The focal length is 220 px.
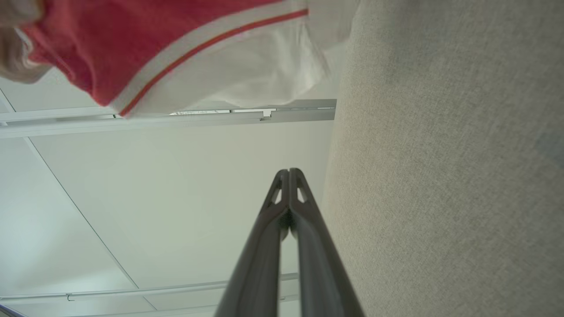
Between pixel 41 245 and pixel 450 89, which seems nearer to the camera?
pixel 450 89

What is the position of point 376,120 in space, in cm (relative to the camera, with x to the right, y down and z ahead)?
(10.9, -4.3, 24.5)

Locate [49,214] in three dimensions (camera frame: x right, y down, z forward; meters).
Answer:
(-0.873, 0.213, 0.777)

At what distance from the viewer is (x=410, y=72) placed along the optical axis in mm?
190

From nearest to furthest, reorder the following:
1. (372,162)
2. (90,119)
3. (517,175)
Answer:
(517,175) < (372,162) < (90,119)

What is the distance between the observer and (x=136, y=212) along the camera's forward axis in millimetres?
814

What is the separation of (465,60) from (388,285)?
235 millimetres

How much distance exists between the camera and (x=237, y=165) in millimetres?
739

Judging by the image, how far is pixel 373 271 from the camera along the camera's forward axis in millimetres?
277

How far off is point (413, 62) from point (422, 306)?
0.22m

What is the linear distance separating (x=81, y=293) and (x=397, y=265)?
59.79 inches

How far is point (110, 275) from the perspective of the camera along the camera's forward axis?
39.04 inches

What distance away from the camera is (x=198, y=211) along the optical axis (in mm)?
837

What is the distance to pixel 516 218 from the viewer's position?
11.6 centimetres

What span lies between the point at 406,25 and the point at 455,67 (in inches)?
2.88

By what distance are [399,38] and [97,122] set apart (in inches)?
30.75

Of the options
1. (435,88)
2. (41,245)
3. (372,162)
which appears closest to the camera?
(435,88)

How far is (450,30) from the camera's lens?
148 mm

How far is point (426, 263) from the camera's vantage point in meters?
0.19

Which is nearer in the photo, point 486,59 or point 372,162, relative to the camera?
point 486,59

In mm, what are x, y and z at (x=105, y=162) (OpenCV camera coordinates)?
(-573, 13, 696)

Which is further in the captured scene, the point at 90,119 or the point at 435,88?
the point at 90,119

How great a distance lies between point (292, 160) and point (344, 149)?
1.382 ft
